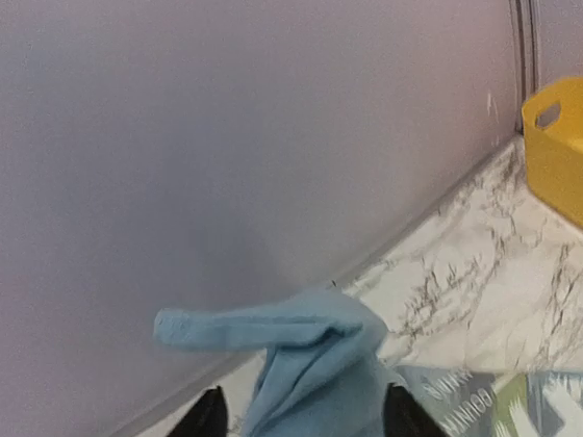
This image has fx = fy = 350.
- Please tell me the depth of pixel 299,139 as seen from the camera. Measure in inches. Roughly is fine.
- That's 13 in.
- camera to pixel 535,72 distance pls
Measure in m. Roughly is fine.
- Estimated at 0.46 m.
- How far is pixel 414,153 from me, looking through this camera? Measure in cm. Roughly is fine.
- Estimated at 42 cm.
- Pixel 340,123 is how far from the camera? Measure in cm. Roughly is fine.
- 35 cm or so.
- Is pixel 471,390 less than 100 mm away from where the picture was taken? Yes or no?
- no
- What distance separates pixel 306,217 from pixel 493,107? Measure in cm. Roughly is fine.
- I get 36 cm.
